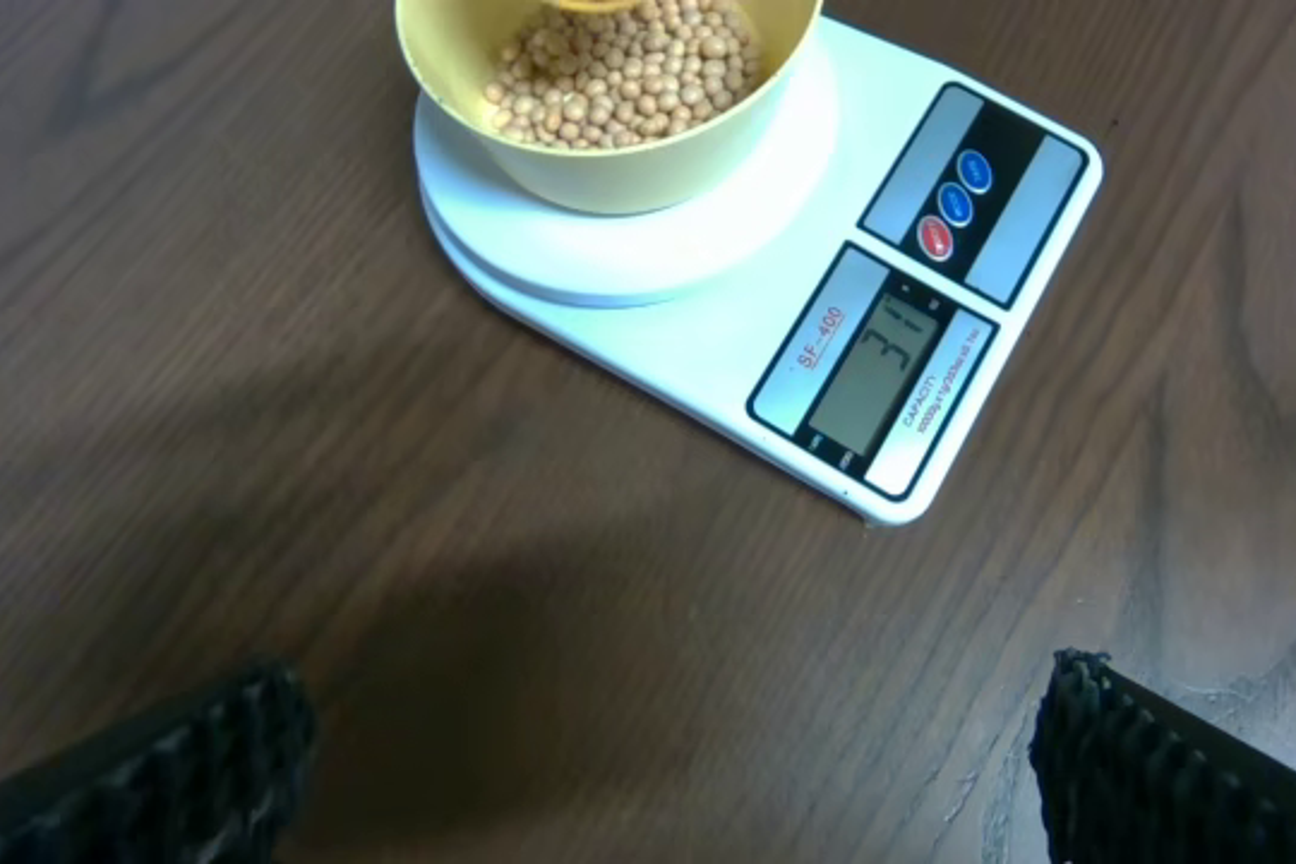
1. To push the display aside, should the gripper travel along the left or right part of the frame?
right
2. Would a gripper entering from the right border of the photo reach the display sooner than one entering from the left border?
yes
